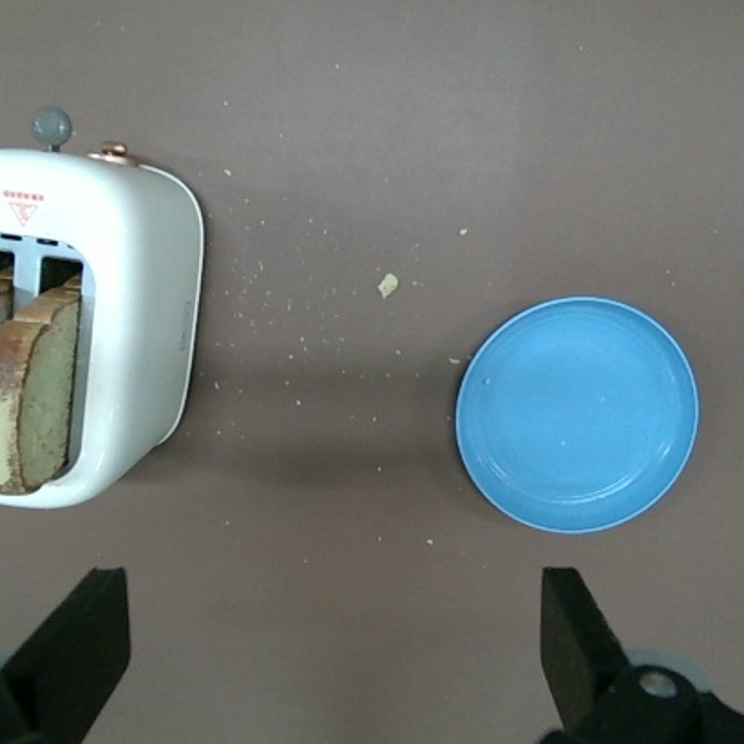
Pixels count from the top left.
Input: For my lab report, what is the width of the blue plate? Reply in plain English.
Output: Roughly 20.0 centimetres.
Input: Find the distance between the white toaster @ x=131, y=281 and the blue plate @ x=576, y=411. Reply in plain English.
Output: The distance is about 37.0 centimetres.
